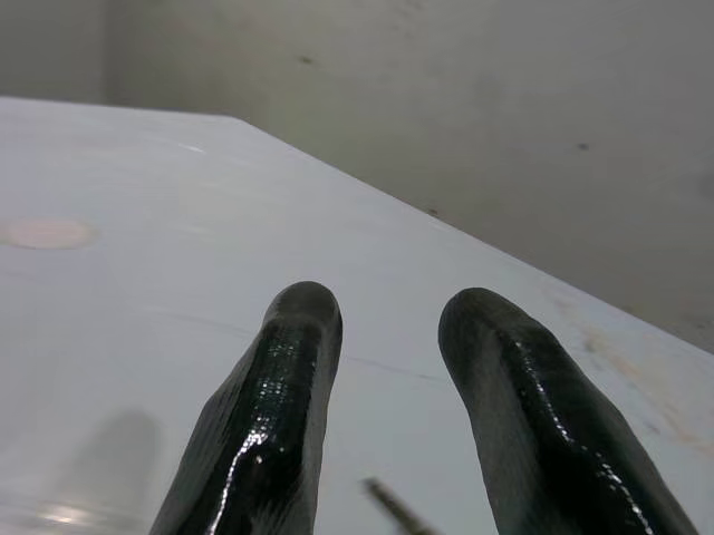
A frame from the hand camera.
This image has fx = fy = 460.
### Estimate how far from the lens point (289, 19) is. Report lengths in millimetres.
995 millimetres.

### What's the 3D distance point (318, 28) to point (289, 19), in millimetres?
95 millimetres.

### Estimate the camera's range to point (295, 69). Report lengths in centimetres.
101.0 centimetres.

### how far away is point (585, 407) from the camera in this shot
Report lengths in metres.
0.062 metres.

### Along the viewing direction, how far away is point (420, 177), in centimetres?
86.6 centimetres.

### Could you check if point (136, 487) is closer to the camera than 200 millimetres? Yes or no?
Yes.

